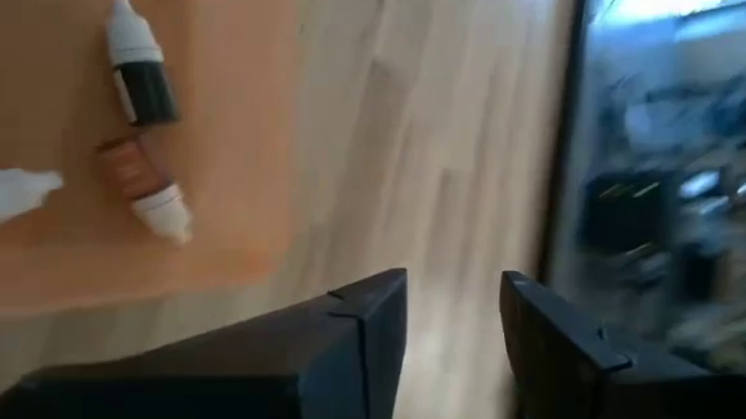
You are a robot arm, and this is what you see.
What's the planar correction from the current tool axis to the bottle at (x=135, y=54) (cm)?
Left by 12.1cm / up by 5.8cm.
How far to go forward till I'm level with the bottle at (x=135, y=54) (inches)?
Approximately 3.0in.
